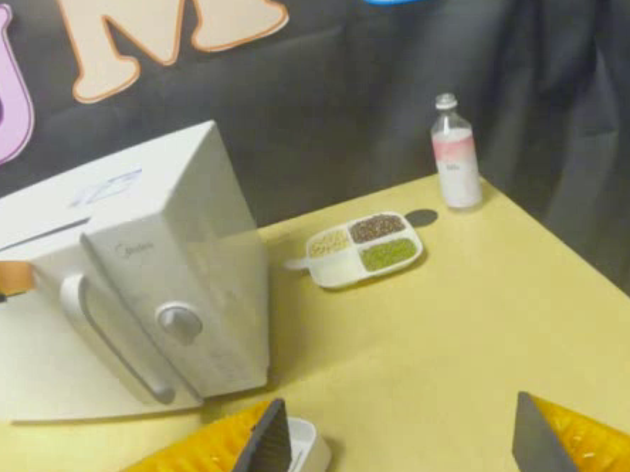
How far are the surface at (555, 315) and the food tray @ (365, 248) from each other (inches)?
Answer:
11.4
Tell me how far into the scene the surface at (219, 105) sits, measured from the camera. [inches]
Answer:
27.5
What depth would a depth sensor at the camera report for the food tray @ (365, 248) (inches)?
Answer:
25.0
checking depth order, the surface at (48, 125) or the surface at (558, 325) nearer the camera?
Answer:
surface at (558, 325)
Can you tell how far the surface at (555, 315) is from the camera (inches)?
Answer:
16.3
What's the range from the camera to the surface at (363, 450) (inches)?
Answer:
14.0
